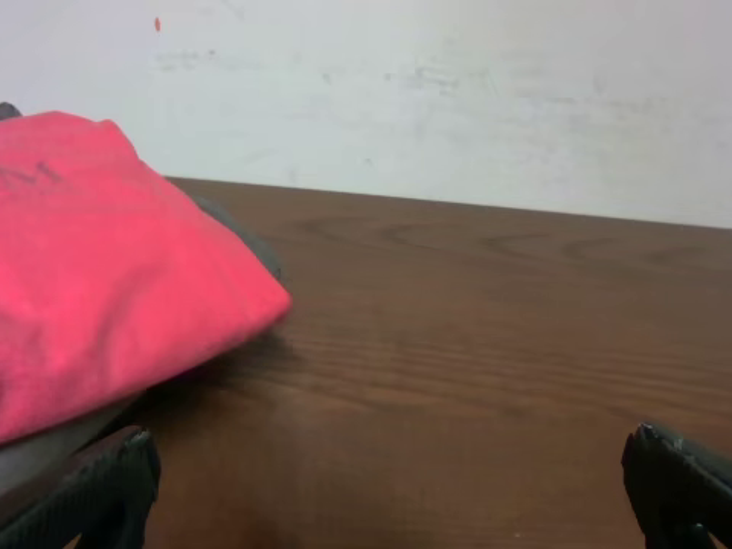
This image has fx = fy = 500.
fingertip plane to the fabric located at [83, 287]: 4 inches
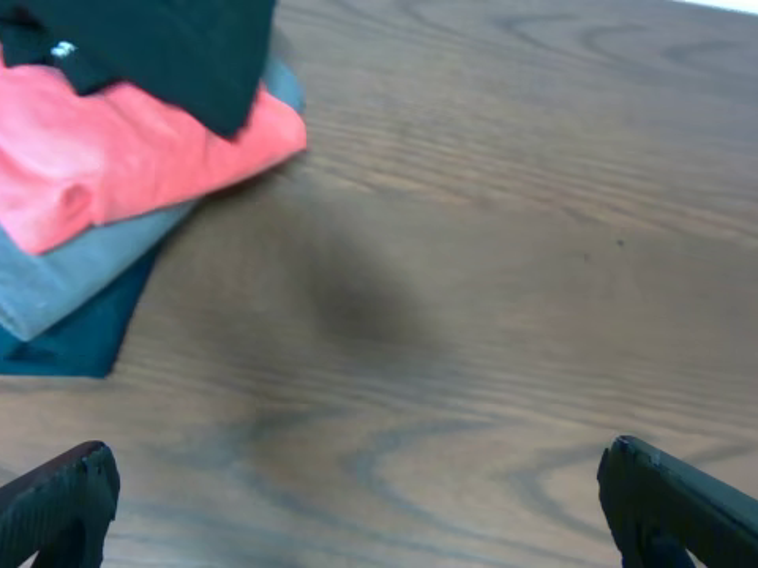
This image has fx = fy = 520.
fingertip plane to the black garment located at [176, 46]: 10 inches
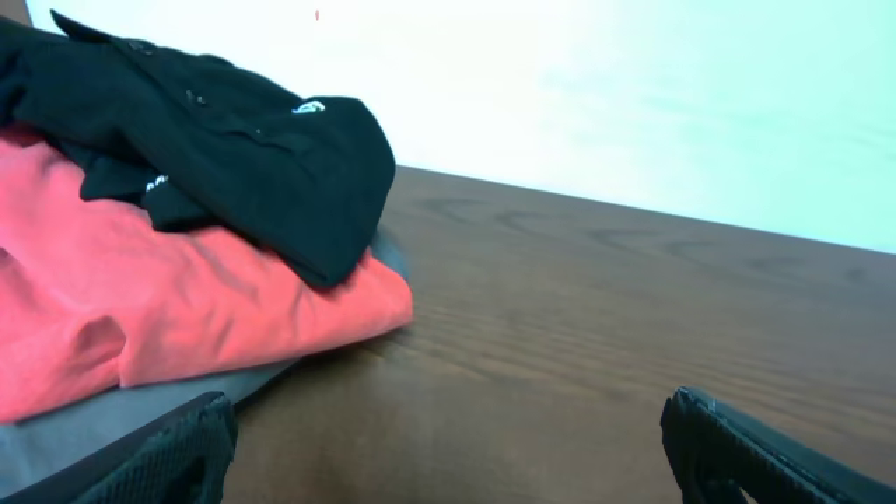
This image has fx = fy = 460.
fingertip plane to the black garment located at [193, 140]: 6 inches
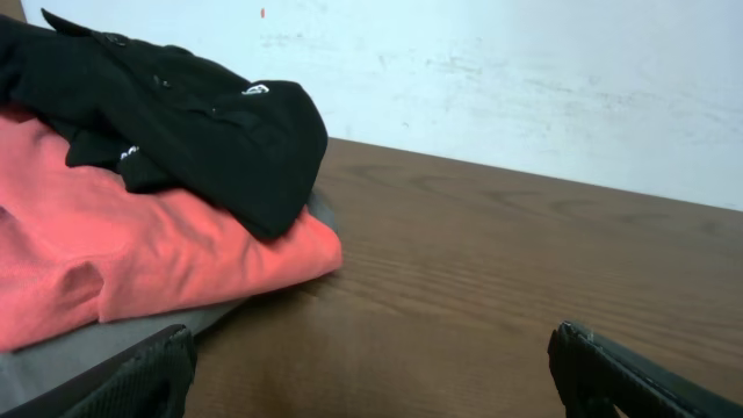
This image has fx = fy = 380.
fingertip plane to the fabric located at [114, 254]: 3 inches
